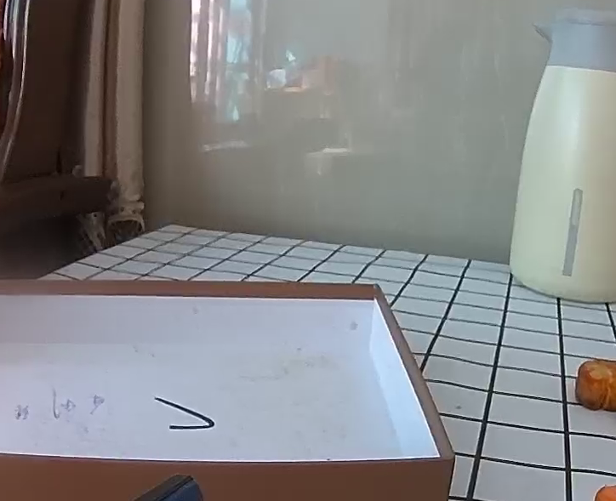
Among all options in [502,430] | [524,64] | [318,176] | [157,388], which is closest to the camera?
[502,430]

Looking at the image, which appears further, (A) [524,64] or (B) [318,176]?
(B) [318,176]

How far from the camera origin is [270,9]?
0.738 meters

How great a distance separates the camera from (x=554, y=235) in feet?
1.774

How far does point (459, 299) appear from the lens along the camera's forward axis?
0.543 m

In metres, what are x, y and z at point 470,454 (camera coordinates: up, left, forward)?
(-0.103, -0.081, 0.303)

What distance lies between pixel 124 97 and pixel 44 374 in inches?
19.57

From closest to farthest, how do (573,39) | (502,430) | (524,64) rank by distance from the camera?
(502,430) < (573,39) < (524,64)

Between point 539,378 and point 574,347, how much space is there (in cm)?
6.9

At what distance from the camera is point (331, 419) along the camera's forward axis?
0.334 meters

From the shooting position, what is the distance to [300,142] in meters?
0.756

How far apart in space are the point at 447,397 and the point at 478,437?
1.87 inches

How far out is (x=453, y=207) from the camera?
705 mm

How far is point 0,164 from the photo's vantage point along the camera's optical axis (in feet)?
2.179

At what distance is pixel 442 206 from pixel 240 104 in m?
0.279

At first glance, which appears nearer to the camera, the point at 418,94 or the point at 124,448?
the point at 124,448

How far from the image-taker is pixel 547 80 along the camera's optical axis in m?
0.544

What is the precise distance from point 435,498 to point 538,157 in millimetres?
408

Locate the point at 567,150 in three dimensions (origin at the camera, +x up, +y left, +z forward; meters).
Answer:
(0.092, -0.226, 0.525)

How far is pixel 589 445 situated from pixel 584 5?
504 mm

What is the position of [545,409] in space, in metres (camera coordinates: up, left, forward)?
(-0.093, -0.140, 0.349)

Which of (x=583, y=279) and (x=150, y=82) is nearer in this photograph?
(x=583, y=279)

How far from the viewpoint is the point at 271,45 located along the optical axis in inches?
29.35
